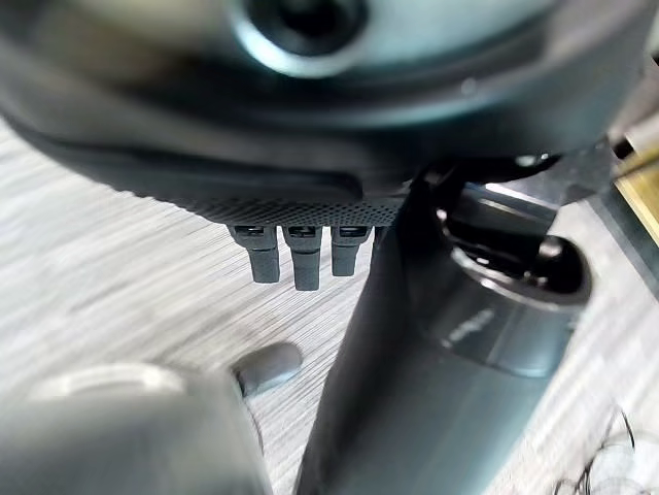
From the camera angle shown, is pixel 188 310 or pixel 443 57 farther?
pixel 188 310

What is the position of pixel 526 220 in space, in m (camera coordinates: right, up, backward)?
(0.036, 0.009, -0.063)

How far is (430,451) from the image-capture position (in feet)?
0.23

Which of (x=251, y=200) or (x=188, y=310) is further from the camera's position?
(x=188, y=310)

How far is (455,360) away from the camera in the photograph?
0.204 ft

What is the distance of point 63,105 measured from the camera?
0.05 m

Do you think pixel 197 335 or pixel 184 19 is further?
pixel 197 335

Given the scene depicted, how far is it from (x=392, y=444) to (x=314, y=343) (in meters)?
0.52

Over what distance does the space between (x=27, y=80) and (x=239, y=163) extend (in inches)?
1.39

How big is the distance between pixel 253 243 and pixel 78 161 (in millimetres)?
70

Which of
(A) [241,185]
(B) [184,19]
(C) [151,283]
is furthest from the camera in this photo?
(C) [151,283]

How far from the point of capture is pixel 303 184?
72 mm

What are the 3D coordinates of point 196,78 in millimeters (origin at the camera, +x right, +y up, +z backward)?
(-24, 30, -51)

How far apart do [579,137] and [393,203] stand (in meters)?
0.04

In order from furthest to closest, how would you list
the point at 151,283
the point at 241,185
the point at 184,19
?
the point at 151,283 → the point at 241,185 → the point at 184,19

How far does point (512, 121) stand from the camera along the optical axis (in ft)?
0.19

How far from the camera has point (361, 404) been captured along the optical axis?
76 millimetres

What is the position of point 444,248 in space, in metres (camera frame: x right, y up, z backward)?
(0.019, 0.003, -0.062)

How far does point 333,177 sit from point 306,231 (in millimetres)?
45

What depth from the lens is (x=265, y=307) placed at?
56.6cm

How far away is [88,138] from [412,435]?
8.9 centimetres

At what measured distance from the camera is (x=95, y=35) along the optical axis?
0.05 m

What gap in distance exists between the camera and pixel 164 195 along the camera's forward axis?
7.6 cm
